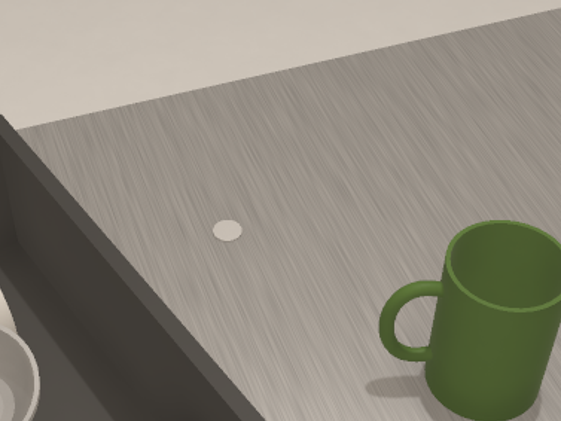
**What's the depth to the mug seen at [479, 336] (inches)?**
27.8

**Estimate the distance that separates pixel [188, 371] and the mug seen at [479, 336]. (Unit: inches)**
7.2

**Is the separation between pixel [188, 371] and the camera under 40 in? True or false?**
True.

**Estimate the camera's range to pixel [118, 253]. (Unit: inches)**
27.5

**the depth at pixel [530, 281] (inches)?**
30.0

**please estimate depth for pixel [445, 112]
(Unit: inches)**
38.9

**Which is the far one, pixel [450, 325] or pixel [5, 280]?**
pixel [5, 280]

